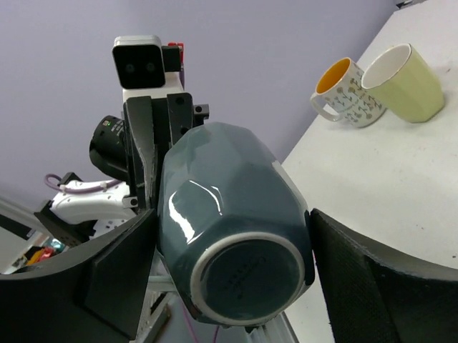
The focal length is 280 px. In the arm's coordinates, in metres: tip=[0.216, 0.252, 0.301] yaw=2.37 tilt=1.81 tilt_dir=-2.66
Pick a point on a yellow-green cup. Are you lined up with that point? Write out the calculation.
Yellow-green cup: at (398, 78)
Where the gripper would land if it went straight down: (232, 209)
Offset right in the image ≈ 0.163 m
Offset up in the image ≈ 0.294 m
Image right, in the arm's axes = (cos(yaw), sin(yaw)) = (cos(2.37), sin(2.37)) = (-0.717, 0.697)
Image up, in the arm's axes = (-sin(yaw), cos(yaw)) = (-0.697, -0.717)
Move = offset right · image right + offset up · image up = 0.163 · (-0.717, 0.697) + 0.294 · (-0.697, -0.717) = (-0.322, -0.097) m
New position = tip + move = (0.216, 0.252) + (-0.322, -0.097) = (-0.106, 0.155) m
Length of the move = √((-0.322)² + (-0.097)²) = 0.336 m
Lined up (within 0.02 m)? 0.336 ≥ 0.02, so no
